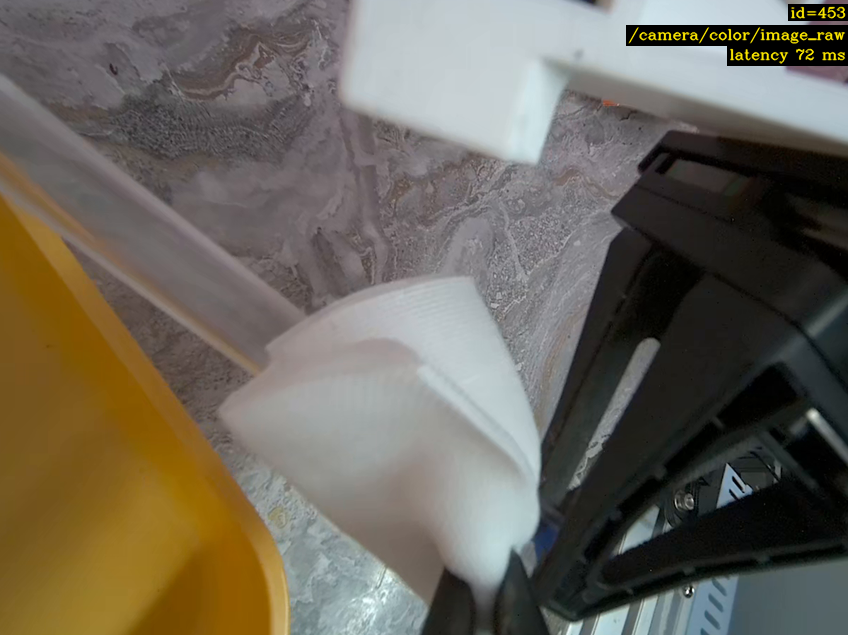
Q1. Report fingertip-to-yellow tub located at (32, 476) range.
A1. Approx. 17.2 centimeters.

